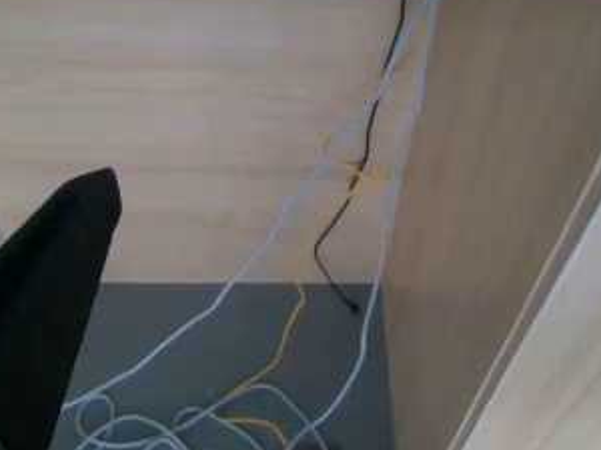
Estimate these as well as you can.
The surface at (133, 49) sits 0.945m from the camera.
The straight-line distance between the surface at (195, 341) and the surface at (133, 49) is 0.565m.
The additional distance from the camera to the surface at (353, 221), beyond the surface at (465, 397), is 0.468m.
Ranking the surface at (195, 341) and the surface at (555, 269) by depth, the farther comes out as the surface at (195, 341).
The photo places the surface at (377, 313) at a depth of 1.305m.
The range from the camera to the surface at (371, 411) is 1.196m.
